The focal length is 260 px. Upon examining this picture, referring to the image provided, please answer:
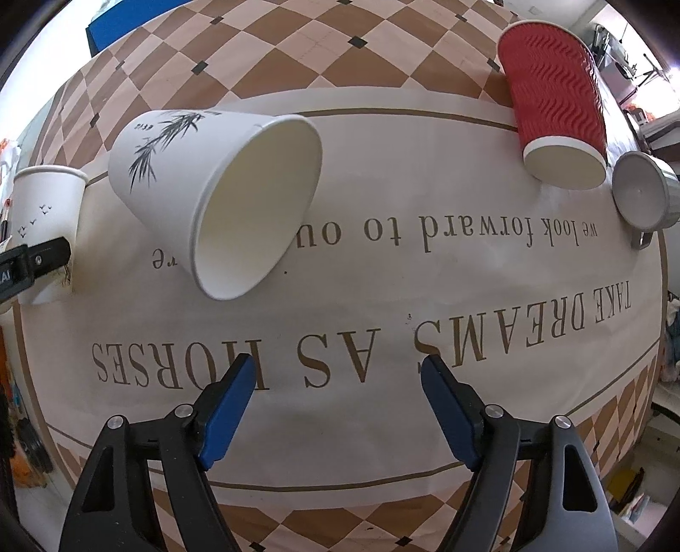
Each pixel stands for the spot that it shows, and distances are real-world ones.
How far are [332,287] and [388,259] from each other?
1.28 inches

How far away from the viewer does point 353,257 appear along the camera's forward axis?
134 millimetres

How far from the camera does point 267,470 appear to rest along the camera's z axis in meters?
0.133

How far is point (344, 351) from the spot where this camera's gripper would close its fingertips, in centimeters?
0.7

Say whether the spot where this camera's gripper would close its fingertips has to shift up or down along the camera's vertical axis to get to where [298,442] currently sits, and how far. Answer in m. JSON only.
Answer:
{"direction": "down", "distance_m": 0.054}

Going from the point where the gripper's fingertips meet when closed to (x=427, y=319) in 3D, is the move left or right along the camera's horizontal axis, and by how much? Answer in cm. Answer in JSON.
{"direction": "right", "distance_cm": 4.7}

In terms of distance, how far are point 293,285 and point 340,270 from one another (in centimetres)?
2.5

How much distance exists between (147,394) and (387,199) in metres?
0.194

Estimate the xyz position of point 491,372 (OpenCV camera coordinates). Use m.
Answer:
(0.095, 0.052, 0.137)

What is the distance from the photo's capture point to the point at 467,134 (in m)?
0.135

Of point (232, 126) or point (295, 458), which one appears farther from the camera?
point (295, 458)

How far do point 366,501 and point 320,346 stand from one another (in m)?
0.120

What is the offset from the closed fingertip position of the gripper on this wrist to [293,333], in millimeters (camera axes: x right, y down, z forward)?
(-24, -14, 4)

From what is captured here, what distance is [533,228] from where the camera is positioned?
138 millimetres

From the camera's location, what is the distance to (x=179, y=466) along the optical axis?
0.044 m

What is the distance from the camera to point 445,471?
137mm

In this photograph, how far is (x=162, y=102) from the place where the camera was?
5.02 inches

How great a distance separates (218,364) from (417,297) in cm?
11.6

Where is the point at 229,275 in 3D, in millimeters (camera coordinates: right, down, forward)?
(-42, -5, 95)

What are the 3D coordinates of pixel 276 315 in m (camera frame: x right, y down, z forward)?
(-0.032, 0.014, 0.133)

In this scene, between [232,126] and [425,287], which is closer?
[232,126]

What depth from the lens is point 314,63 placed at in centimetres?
13.1

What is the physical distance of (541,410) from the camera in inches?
5.47

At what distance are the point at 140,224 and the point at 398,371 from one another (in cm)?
18.2
